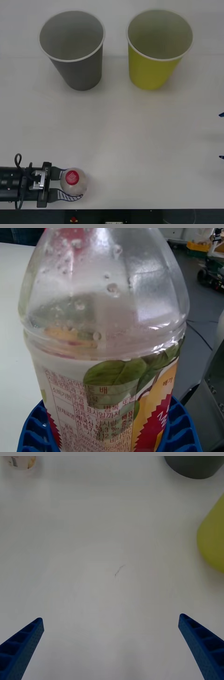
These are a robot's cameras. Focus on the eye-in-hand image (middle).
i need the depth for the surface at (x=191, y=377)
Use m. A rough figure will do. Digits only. 1.40
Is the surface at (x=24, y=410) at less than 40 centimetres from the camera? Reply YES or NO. YES
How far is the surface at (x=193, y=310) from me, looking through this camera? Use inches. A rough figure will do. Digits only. 88
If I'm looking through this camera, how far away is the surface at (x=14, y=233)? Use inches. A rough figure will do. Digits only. 33
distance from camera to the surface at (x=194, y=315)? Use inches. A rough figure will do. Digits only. 84
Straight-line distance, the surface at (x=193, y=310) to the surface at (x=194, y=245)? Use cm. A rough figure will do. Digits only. 310
